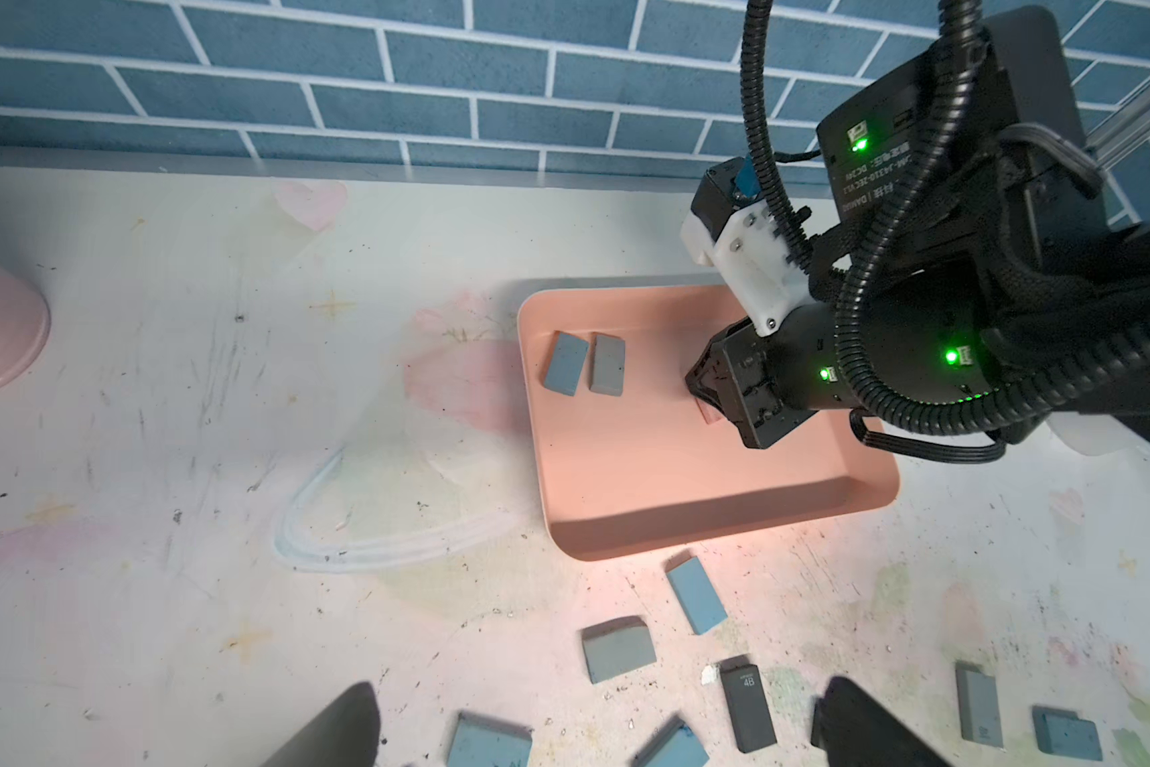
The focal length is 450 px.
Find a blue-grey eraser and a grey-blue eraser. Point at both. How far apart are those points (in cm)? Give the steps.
Blue-grey eraser: at (491, 749), depth ~ 26.0 cm
Grey-blue eraser: at (696, 595), depth ~ 31.4 cm
Gap across the image ~ 14.5 cm
Depth gap = 31.4 - 26.0 = 5.4 cm
Distance = sqrt(gap across the image**2 + depth gap**2) = sqrt(14.5**2 + 5.4**2) = 15.5 cm
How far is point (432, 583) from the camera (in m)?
0.29
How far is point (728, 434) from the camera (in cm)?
36.8
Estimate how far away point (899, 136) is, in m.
0.14
